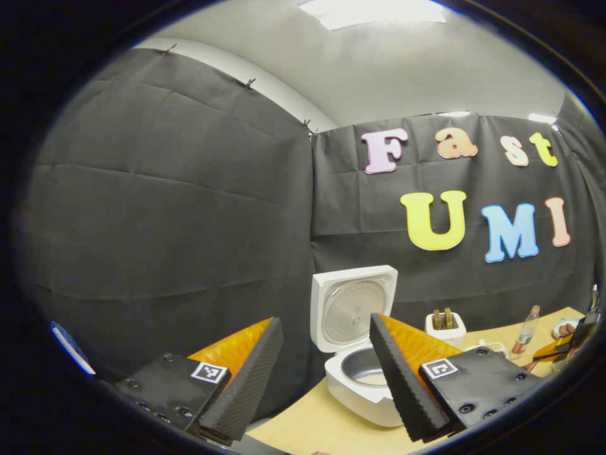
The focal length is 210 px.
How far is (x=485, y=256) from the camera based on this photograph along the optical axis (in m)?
0.674

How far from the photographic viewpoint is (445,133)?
2.812ft

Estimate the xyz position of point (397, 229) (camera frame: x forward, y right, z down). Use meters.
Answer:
(0.959, 0.485, 0.012)

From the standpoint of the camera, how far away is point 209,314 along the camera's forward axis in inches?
24.47

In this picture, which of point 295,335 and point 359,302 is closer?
point 359,302

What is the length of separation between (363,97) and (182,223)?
281.1cm

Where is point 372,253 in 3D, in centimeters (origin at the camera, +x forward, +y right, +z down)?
(100.9, 36.2, 15.7)

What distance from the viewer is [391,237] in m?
0.969

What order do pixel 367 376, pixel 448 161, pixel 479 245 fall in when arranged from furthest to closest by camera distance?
1. pixel 448 161
2. pixel 479 245
3. pixel 367 376

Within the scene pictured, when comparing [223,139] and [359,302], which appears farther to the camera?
[223,139]

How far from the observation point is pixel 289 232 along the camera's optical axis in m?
1.079

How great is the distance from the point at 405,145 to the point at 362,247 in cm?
75.0

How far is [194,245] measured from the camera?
627 mm

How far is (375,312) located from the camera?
0.504 meters

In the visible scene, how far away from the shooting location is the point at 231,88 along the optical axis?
0.760 m

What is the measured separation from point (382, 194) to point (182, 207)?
3.164ft

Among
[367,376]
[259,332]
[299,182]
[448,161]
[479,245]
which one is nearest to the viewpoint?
[259,332]

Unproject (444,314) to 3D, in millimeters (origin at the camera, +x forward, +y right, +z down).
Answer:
(527, 498, 357)

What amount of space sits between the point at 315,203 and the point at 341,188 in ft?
0.642

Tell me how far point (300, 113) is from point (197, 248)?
94.21 inches

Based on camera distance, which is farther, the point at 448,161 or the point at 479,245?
the point at 448,161

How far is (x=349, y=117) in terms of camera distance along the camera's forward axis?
8.797 feet

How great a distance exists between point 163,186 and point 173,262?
281mm
